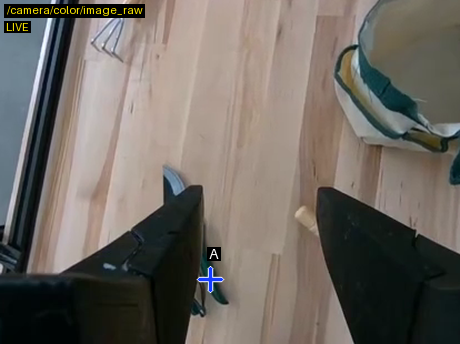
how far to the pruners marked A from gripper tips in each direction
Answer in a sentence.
The three-part move needed to put the fingertips on the pruners marked A is 3.2 cm left, 22.1 cm down and 23.1 cm forward.
